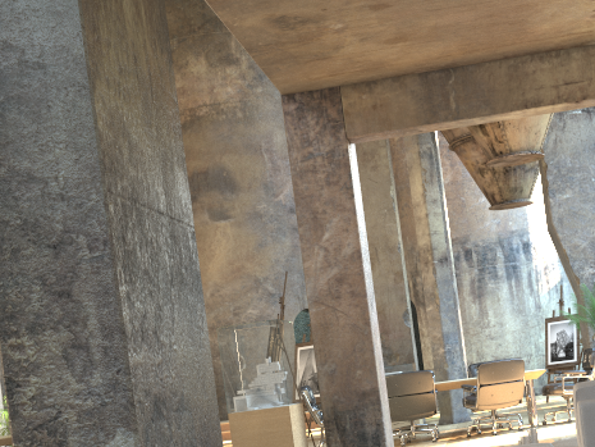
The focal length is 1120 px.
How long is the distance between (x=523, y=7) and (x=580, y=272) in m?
8.28

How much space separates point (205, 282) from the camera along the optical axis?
25.6 metres

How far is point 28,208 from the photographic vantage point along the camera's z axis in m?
3.92

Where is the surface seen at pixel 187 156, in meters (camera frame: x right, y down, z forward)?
(-2.46, -1.45, 26.02)

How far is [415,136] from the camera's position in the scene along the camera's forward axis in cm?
1767

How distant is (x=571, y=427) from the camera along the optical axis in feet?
42.1

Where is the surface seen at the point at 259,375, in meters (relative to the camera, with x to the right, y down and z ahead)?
(-0.86, 3.37, 24.82)

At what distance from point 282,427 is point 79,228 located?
22.6 ft

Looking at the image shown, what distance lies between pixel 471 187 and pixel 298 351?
8974 millimetres

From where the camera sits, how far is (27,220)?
3.92 metres

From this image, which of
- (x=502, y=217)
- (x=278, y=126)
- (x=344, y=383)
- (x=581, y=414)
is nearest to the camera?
(x=581, y=414)

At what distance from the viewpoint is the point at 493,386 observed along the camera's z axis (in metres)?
13.1

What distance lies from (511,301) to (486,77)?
13.6 metres

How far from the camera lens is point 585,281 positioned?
56.8 feet

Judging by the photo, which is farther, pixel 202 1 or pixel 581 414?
pixel 202 1

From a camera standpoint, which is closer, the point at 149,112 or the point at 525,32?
the point at 149,112

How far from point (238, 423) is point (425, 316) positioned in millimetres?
14742

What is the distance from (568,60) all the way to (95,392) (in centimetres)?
852

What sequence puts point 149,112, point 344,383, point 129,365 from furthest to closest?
point 344,383, point 149,112, point 129,365

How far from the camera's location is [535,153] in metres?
15.7

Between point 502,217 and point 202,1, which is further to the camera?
point 202,1

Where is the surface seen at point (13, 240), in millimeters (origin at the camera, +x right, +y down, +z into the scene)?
(-961, 63, 3914)

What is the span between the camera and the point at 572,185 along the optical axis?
17522 millimetres
